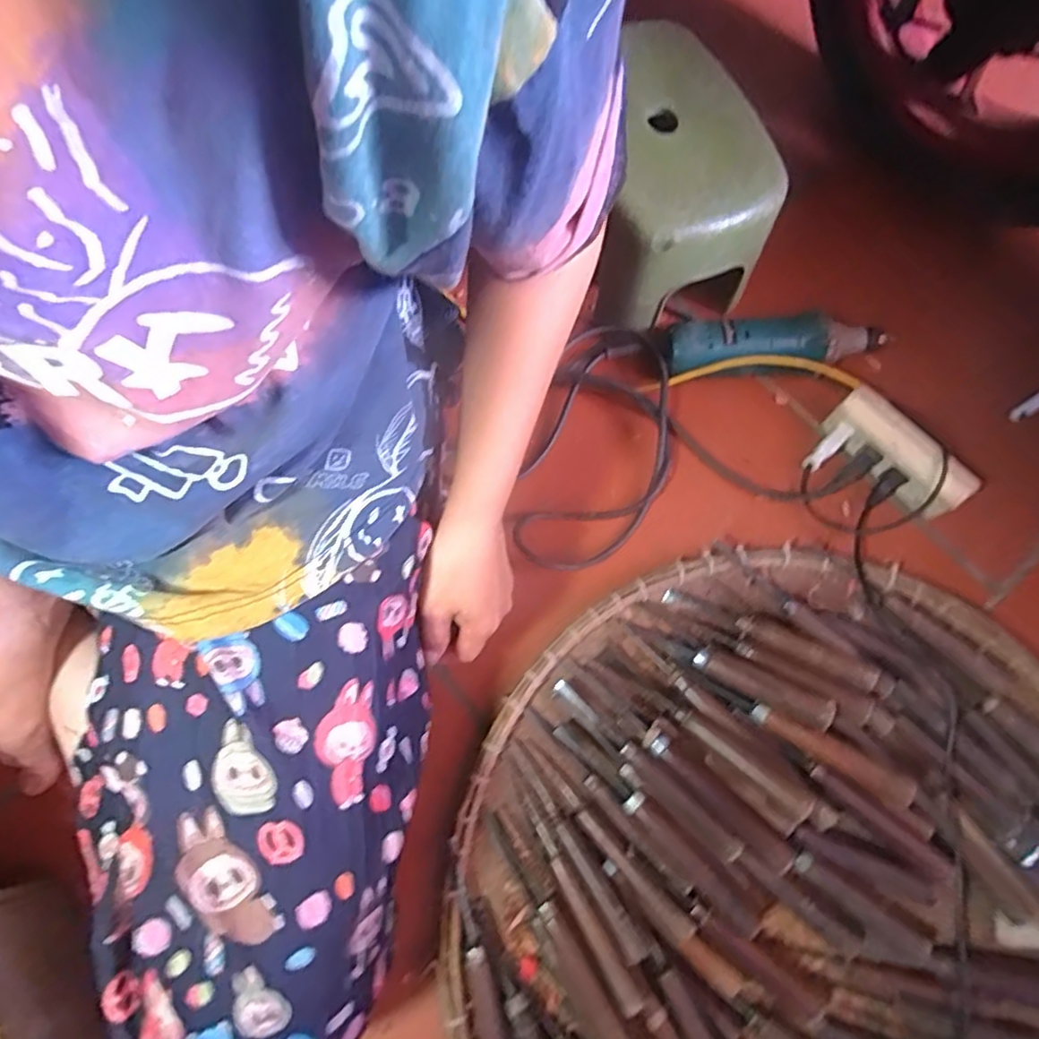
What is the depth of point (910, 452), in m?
0.540
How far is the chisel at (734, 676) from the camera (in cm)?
49.9
